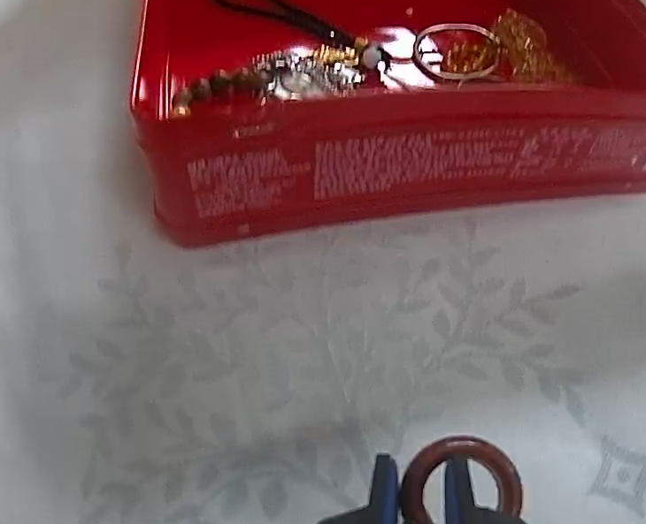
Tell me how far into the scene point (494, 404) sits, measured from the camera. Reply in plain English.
18.3 centimeters or so.
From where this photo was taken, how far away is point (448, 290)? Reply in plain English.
Looks like 20.9 centimeters.
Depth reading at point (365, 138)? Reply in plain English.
Maybe 18.6 centimeters.
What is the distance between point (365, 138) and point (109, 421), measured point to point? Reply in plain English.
roughly 13.4 centimeters
